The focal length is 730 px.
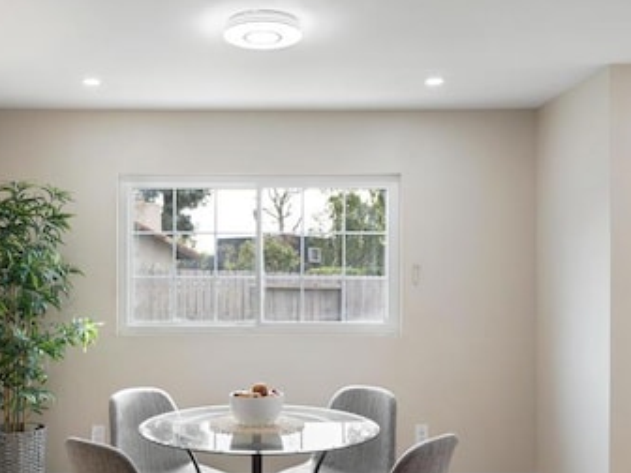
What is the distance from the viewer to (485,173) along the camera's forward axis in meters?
4.88

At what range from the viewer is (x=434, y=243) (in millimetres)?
4830

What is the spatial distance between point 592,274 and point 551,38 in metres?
1.31

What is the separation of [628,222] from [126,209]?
2965mm

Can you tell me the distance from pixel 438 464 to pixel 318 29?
1.93 meters

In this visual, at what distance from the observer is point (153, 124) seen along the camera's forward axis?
472cm

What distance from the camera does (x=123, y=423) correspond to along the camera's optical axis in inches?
134

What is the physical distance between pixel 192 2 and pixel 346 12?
639mm

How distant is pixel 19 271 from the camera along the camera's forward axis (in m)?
3.93

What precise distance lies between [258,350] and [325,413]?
52.2 inches

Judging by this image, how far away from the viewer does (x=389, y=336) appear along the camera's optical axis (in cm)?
476

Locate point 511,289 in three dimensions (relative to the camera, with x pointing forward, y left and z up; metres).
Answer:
(4.85, -1.27, -0.36)

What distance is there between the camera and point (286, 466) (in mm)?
4554

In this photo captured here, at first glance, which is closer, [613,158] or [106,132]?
[613,158]

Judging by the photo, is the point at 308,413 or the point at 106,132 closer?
the point at 308,413

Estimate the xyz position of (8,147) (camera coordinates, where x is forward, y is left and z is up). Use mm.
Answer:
(4622, 1992, 578)

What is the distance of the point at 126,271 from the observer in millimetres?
4686

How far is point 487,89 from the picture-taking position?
439 centimetres

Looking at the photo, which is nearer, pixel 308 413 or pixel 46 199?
pixel 308 413

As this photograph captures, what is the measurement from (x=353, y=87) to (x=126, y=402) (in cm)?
217

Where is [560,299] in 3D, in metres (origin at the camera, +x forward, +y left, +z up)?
(4.48, -1.46, -0.39)
